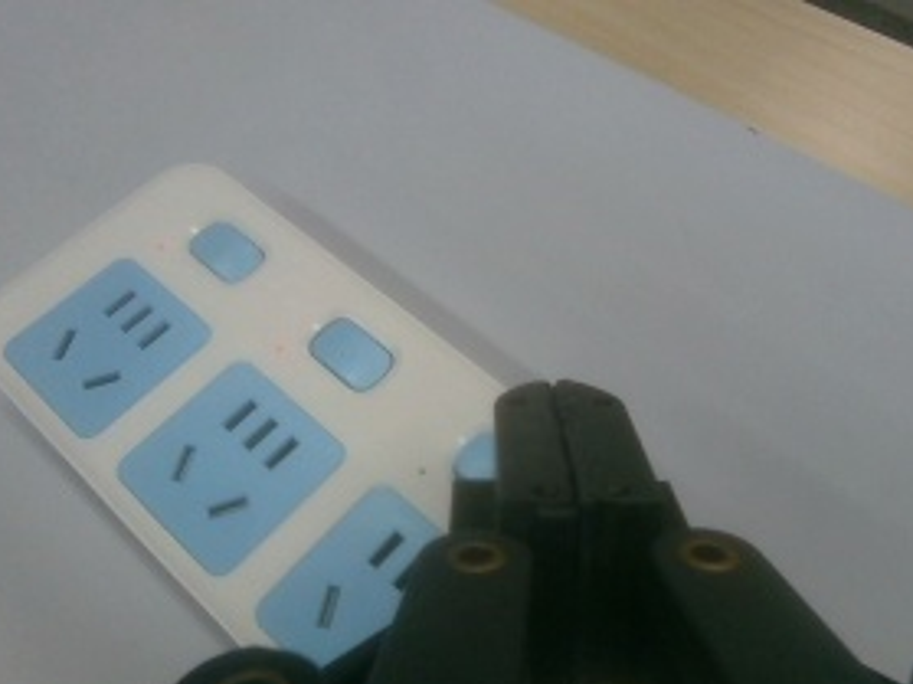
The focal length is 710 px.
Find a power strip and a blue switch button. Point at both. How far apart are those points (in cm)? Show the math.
Power strip: pixel (263, 410), depth ≈ 14.5 cm
Blue switch button: pixel (348, 351), depth ≈ 15.1 cm
Gap across the image ≈ 2.0 cm
Depth gap = 15.1 - 14.5 = 0.6 cm
Straight-line distance = sqrt(gap across the image^2 + depth gap^2) = sqrt(2.0^2 + 0.6^2) = 2.1 cm
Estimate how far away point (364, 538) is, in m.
0.133
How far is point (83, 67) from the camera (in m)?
0.229
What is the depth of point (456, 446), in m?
0.141
